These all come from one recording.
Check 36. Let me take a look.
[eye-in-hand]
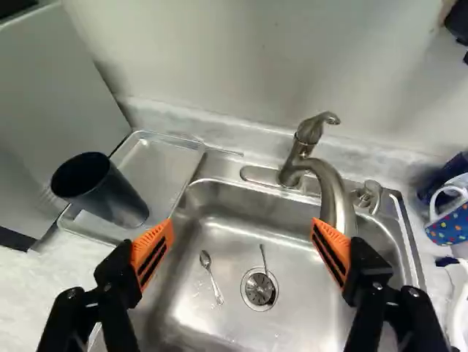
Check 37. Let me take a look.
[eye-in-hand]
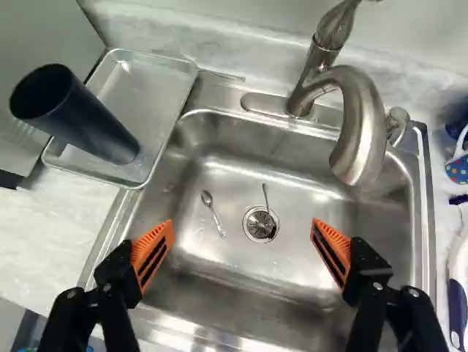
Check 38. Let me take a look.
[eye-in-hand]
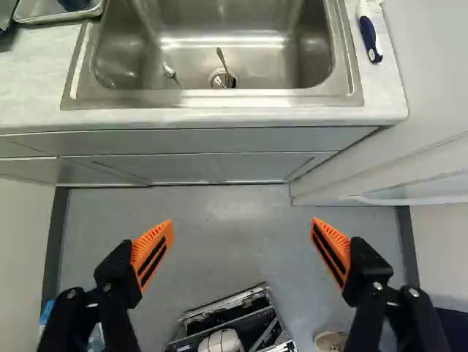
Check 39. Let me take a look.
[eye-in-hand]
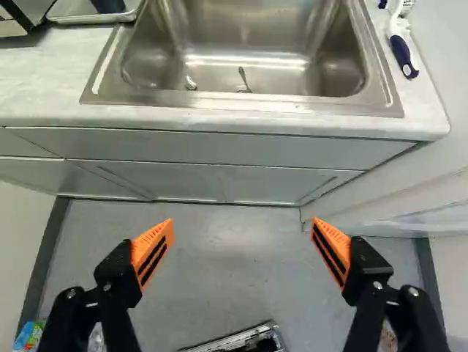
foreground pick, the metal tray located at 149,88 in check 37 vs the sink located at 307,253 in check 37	The metal tray
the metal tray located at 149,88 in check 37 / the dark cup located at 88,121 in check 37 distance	228mm
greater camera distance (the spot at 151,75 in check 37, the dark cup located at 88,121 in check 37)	The spot at 151,75 in check 37
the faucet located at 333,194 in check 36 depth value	229mm
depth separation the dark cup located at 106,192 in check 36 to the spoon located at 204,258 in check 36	279mm
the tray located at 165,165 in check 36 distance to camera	499mm
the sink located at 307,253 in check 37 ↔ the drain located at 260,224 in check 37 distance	158mm
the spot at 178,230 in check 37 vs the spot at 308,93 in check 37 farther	The spot at 178,230 in check 37
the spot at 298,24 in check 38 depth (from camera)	512mm
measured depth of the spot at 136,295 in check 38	120mm
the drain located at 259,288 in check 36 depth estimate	528mm
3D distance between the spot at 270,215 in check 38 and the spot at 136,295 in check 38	1029mm
